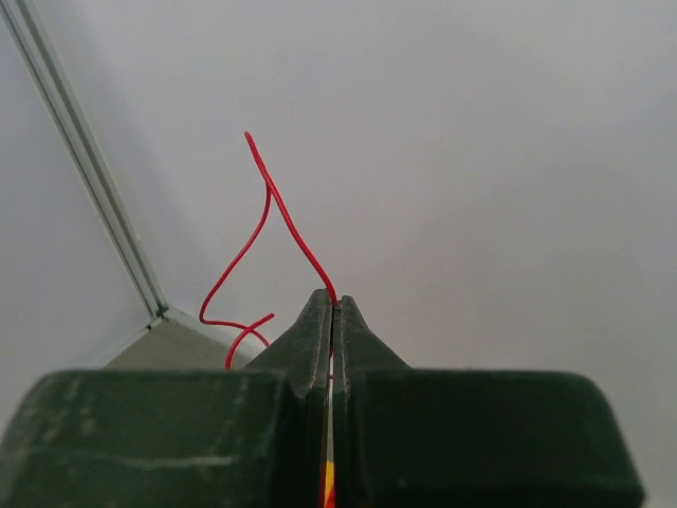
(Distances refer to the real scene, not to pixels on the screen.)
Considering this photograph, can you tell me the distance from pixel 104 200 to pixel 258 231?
0.309m

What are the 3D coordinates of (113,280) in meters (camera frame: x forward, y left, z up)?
(0.701, 0.386, -0.047)

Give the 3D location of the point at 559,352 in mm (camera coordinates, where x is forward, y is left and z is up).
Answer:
(366, -195, -88)

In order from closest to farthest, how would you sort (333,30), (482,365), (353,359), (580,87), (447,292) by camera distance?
(353,359) < (580,87) < (333,30) < (447,292) < (482,365)

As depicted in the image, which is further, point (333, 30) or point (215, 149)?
point (215, 149)

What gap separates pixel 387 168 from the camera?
1.178ft

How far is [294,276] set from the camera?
1.690ft

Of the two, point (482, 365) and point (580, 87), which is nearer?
point (580, 87)

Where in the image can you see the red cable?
[257,230]

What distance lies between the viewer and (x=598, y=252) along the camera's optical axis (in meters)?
0.301

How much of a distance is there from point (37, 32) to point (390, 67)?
475 mm

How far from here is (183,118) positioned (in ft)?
1.530

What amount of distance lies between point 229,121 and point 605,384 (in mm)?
435

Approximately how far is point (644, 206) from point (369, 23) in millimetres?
227

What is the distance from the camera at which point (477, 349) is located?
41.5cm

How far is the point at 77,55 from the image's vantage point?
50.8 centimetres

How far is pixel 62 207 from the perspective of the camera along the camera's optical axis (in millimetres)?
602

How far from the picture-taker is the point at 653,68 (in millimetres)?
231
